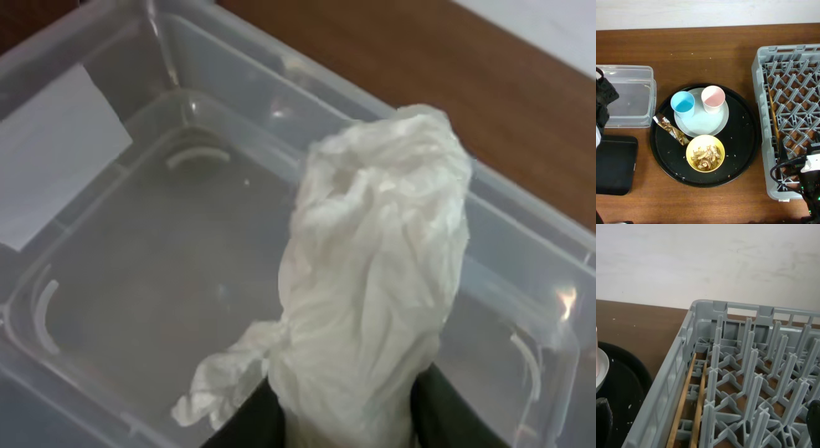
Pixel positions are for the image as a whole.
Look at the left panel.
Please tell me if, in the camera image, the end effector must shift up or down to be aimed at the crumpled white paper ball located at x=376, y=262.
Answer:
To line up on the crumpled white paper ball located at x=376, y=262, the camera view shows the gripper should go up.
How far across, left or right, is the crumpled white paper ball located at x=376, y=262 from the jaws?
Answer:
Laterally, the crumpled white paper ball located at x=376, y=262 lies away from the gripper tips by 0.005 m to the right.
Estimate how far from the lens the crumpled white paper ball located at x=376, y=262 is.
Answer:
Looking through the camera, the crumpled white paper ball located at x=376, y=262 is about 0.083 m away.
